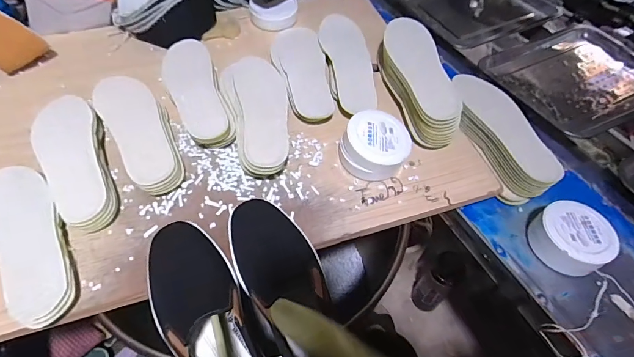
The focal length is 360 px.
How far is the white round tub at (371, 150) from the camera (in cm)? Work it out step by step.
Endpoints: (338, 145), (412, 145)
Physical size ≈ 11.5 cm
Size in pixels = 412 - 338 = 74 px
Depth = focal length * physical size / size in pixels = 360 * 11.5 / 74 = 55.9 cm
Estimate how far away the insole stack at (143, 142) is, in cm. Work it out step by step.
Endpoints: (112, 76), (171, 191)
Physical size ≈ 20.3 cm
Size in pixels = sqrt((171 - 112)^2 + (191 - 76)^2) = 129 px
Depth = focal length * physical size / size in pixels = 360 * 20.3 / 129 = 56.7 cm
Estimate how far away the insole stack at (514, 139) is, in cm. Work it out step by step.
Endpoints: (453, 77), (541, 195)
Physical size ≈ 26.3 cm
Size in pixels = sqrt((541 - 453)^2 + (195 - 77)^2) = 147 px
Depth = focal length * physical size / size in pixels = 360 * 26.3 / 147 = 64.4 cm
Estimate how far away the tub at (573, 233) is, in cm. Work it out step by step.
Endpoints: (527, 238), (619, 238)
Physical size ≈ 13.5 cm
Size in pixels = 619 - 527 = 92 px
Depth = focal length * physical size / size in pixels = 360 * 13.5 / 92 = 52.8 cm
